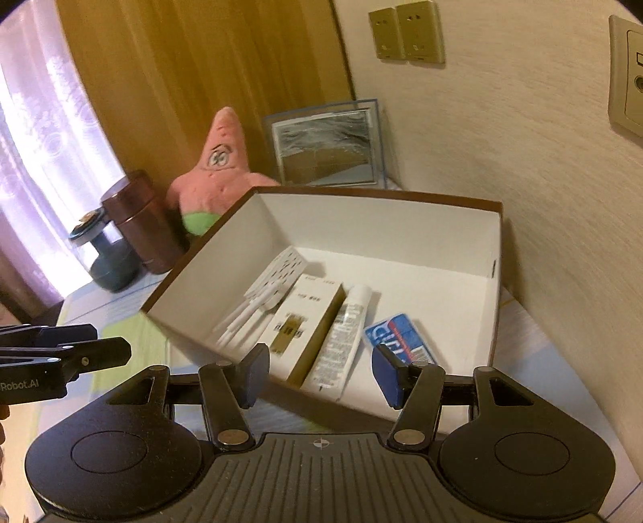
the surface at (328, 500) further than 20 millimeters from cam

Yes.

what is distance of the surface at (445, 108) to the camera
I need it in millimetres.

312

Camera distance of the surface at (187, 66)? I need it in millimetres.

406

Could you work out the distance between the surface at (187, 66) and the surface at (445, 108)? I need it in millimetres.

443

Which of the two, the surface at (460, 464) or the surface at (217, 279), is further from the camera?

surface at (217, 279)

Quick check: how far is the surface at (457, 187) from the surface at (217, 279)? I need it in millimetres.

350

